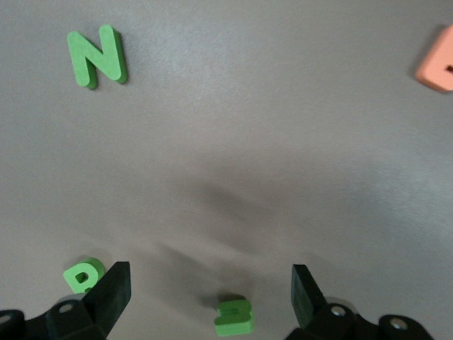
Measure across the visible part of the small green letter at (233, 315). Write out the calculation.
Real size ≈ 2.4 cm
Edges: (217, 315), (253, 315)
Size in pixels = 253 - 217 = 36 px
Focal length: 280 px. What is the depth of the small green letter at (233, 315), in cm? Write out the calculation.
Distance = focal length × real size / size in pixels = 280 × 2.4 / 36 = 18.7 cm
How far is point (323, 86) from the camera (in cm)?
16.2
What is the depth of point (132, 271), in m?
0.194
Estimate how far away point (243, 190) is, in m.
0.177
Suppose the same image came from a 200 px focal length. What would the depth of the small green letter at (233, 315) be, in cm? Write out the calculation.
Distance = focal length × real size / size in pixels = 200 × 2.4 / 36 = 13.3 cm
